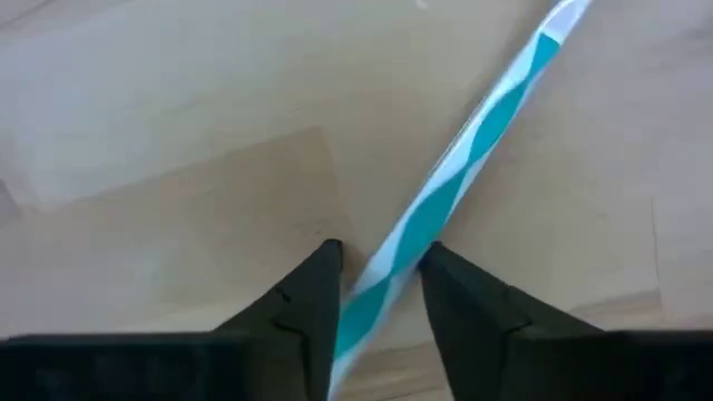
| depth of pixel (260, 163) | 10.3 centimetres |
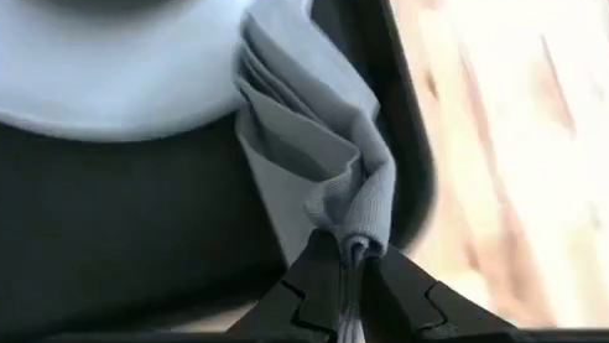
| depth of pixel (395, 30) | 30.7 centimetres |
